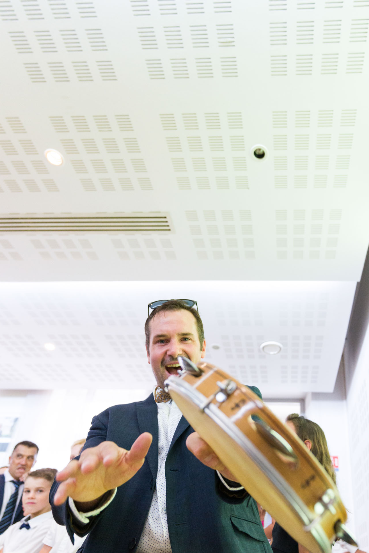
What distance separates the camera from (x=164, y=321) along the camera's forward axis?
4.62ft

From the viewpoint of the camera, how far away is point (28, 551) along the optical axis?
262 centimetres

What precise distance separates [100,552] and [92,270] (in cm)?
440

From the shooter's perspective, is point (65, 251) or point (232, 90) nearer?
point (232, 90)

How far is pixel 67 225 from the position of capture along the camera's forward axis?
461cm

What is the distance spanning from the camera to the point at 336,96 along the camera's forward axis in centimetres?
332

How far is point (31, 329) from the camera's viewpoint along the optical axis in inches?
262

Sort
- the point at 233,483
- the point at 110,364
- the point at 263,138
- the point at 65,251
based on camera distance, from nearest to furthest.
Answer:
the point at 233,483, the point at 263,138, the point at 65,251, the point at 110,364

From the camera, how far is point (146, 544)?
3.54 ft

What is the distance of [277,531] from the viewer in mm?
2001

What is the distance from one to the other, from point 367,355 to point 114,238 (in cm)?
359

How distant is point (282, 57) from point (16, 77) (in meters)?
1.89

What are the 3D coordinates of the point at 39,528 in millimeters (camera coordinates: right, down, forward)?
(-933, 1627, 2759)

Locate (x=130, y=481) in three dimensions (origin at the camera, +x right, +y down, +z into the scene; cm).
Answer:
(-14, 55, 116)

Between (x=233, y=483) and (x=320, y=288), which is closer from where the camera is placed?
(x=233, y=483)

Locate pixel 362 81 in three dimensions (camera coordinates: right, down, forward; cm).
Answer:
(122, -134, 321)

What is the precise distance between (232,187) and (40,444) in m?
7.09

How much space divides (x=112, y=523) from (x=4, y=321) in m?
5.99

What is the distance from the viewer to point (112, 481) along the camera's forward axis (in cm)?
93

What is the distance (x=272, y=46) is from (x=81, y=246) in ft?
9.13

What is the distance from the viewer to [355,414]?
22.8 feet

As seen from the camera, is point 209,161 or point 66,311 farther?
point 66,311

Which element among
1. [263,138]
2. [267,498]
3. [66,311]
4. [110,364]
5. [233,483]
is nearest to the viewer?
[267,498]
